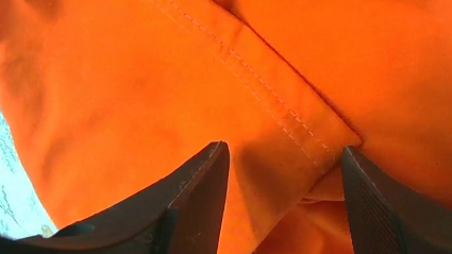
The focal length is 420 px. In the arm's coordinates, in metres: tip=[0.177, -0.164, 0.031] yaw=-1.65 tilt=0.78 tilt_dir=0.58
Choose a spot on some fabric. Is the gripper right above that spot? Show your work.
Fabric: at (265, 10)
Spot straight below the gripper: (290, 146)
Offset right in the image: about -0.018 m
Offset up in the image: about 0.048 m
Image right, in the arm's axes = (cos(yaw), sin(yaw)) = (cos(-1.65), sin(-1.65)) = (-0.079, -0.997)
Image up, in the arm's axes = (-sin(yaw), cos(yaw)) = (0.997, -0.079)
Move = offset right * image right + offset up * image up = -0.018 * (-0.079, -0.997) + 0.048 * (0.997, -0.079) = (0.049, 0.014) m
New position = tip + move = (0.177, -0.164) + (0.049, 0.014) = (0.226, -0.150) m
Length of the move = sqrt(0.049^2 + 0.014^2) = 0.051 m
Lined up (within 0.02 m)? 0.051 >= 0.02, so no
